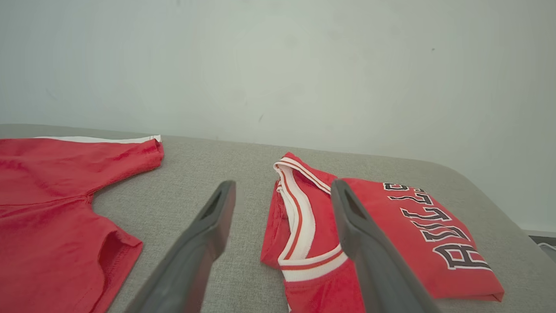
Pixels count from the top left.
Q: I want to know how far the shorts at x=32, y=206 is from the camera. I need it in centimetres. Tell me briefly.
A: Depth: 25.3 cm.
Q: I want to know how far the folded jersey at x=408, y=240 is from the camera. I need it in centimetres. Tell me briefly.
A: Estimated at 21.9 cm.
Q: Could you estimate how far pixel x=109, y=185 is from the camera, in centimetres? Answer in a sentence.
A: It's 30.3 cm away.
